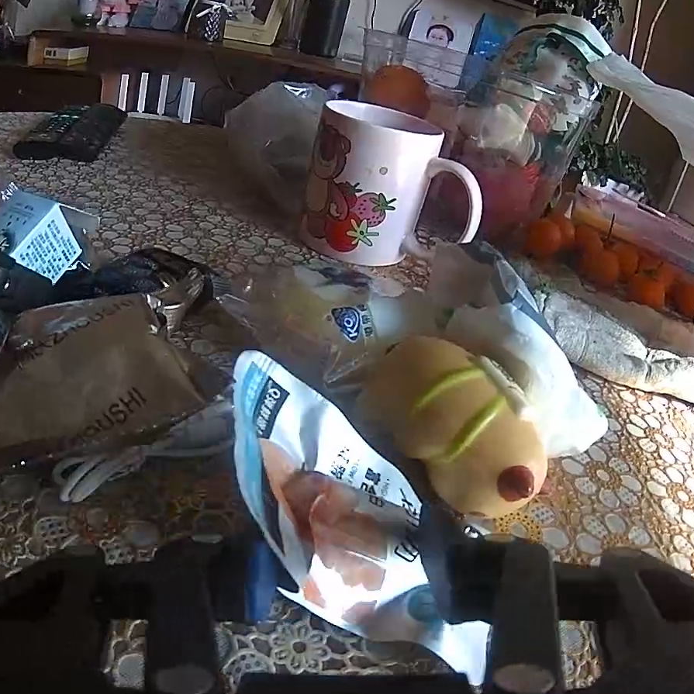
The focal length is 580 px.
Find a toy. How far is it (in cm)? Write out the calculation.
Location: (447, 407)
Endpoints: (390, 351), (533, 495)
Size in the image = sqrt((533 - 390)^2 + (495 - 351)^2) = 203 px
Real size: about 7.4 cm
Depth = focal length * real size / size in the image = 580 * 7.4 / 203 = 21.1 cm
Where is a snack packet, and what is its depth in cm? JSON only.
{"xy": [86, 376], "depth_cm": 15.9}
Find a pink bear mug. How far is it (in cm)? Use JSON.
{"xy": [374, 162], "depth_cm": 33.0}
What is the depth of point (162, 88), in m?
1.662
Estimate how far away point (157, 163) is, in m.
0.457
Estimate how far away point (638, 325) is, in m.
0.391
